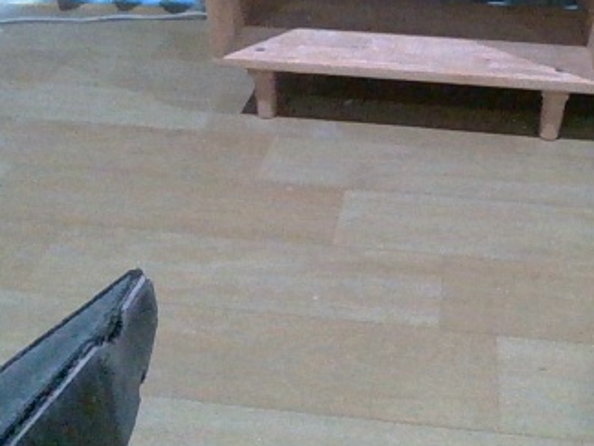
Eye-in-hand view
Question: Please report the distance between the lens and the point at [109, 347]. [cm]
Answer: 9.0 centimetres.

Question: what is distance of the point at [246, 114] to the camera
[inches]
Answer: 47.1 inches.

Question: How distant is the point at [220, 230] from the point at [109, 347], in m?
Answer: 0.885 metres.

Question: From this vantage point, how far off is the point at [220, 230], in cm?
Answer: 97.2 centimetres.

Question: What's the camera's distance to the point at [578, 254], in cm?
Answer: 89.9 centimetres.

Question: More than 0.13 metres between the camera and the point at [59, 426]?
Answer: No.

